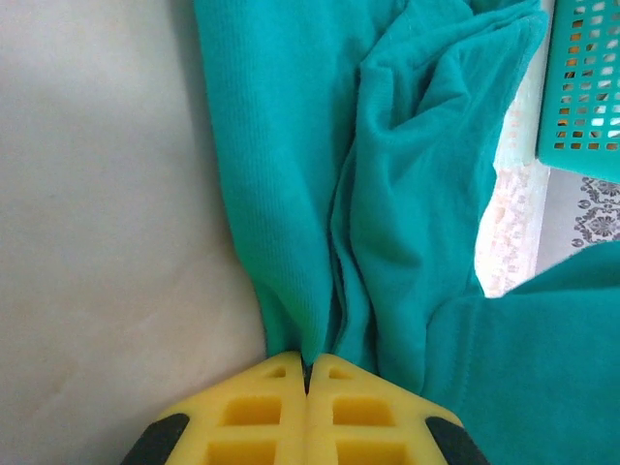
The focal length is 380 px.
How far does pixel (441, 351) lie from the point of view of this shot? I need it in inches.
It's about 4.9 in away.

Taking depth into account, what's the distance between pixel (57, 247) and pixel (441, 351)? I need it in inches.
That's roughly 4.5 in.

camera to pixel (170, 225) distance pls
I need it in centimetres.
6.6 cm, roughly.

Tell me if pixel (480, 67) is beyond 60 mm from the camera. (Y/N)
Y

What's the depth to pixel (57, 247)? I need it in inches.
It's about 2.1 in away.

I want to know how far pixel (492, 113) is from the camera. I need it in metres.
Approximately 0.131 m.

